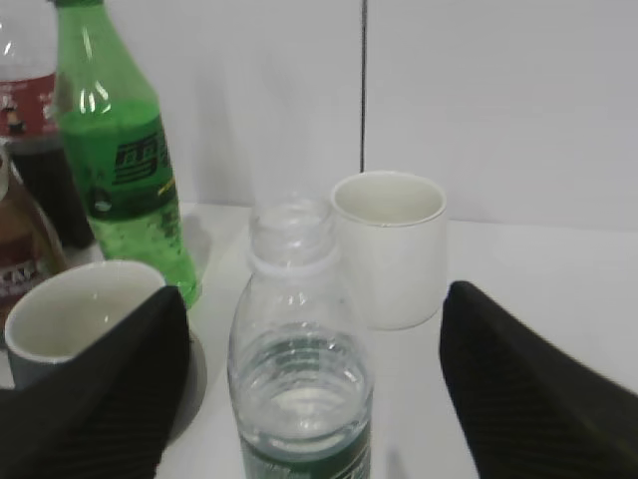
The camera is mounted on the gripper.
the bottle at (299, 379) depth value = 6.7 inches
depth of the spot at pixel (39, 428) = 2.6 inches
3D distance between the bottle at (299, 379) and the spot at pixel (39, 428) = 4.4 inches
